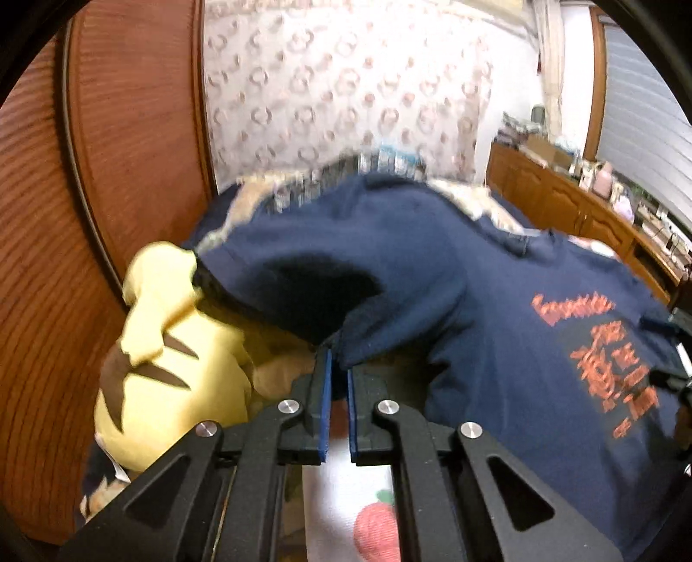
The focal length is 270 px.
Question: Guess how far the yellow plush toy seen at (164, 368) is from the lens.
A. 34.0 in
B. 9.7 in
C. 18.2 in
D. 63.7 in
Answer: B. 9.7 in

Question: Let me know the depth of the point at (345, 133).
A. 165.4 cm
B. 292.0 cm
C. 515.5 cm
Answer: A. 165.4 cm

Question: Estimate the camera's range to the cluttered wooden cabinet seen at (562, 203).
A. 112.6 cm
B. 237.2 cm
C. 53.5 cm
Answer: A. 112.6 cm

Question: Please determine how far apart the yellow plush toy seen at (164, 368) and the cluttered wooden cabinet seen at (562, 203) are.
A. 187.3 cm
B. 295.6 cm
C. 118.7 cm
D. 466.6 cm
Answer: A. 187.3 cm

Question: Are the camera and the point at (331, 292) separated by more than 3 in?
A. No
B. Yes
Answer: B. Yes

